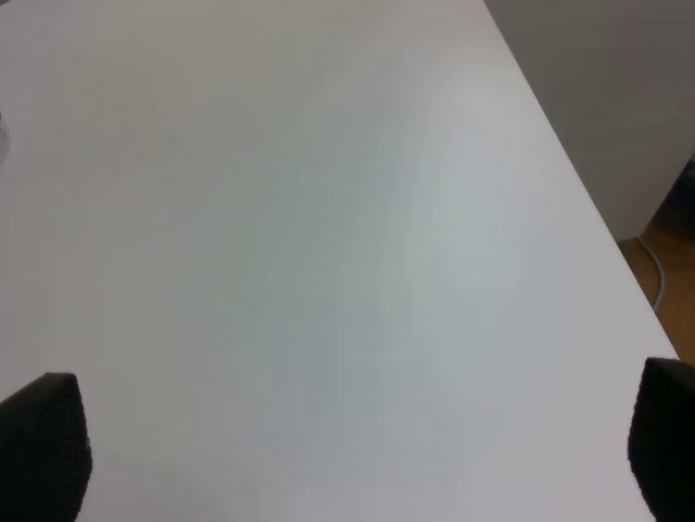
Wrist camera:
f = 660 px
Q1. Would you say pixel (662, 177) lies more than 47 centimetres from where the camera is? Answer yes or no.
A1. yes

Q2. Let me know the depth of pixel (418, 47).
A2. approximately 57.7 centimetres

Q3. Camera-to-pixel (13, 419) range?
A3. approximately 9.3 centimetres

Q4. Any idea how far pixel (662, 177) is from pixel (460, 463)?
A4. approximately 97.0 centimetres

Q5. How much further from the lens than pixel (223, 410) is pixel (576, 144)?
A5. approximately 64.9 centimetres

Q6. For this image, determine the depth of pixel (272, 301).
A6. approximately 40.1 centimetres

Q7. What distance separates pixel (460, 463) from the camera?
A7. approximately 34.3 centimetres

